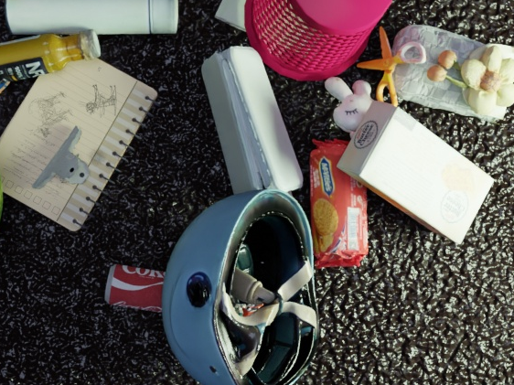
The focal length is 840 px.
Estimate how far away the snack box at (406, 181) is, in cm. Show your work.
Opposite edges: (355, 129), (477, 211)
Physical size across the view ≈ 19.6 cm
Apparent size = √((477 − 355)² + (211 − 129)²) = 147 px
Depth = focal length × physical size / apparent size = 840 × 19.6 / 147 = 112.0 cm
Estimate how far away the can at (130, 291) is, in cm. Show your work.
Opposite edges: (106, 283), (162, 292)
Physical size across the view ≈ 7.5 cm
Apparent size = √((162 − 106)² + (292 − 283)²) = 57 px
Depth = focal length × physical size / apparent size = 840 × 7.5 / 57 = 110.5 cm
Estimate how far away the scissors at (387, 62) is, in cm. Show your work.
Opposite edges: (414, 41), (379, 101)
Physical size across the view ≈ 9.4 cm
Apparent size = √((414 − 379)² + (101 − 41)²) = 69 px
Depth = focal length × physical size / apparent size = 840 × 9.4 / 69 = 114.4 cm
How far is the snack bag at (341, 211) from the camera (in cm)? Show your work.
Opposite edges: (336, 139), (340, 266)
Physical size across the view ≈ 17.3 cm
Apparent size = √((340 − 336)² + (266 − 139)²) = 127 px
Depth = focal length × physical size / apparent size = 840 × 17.3 / 127 = 114.4 cm
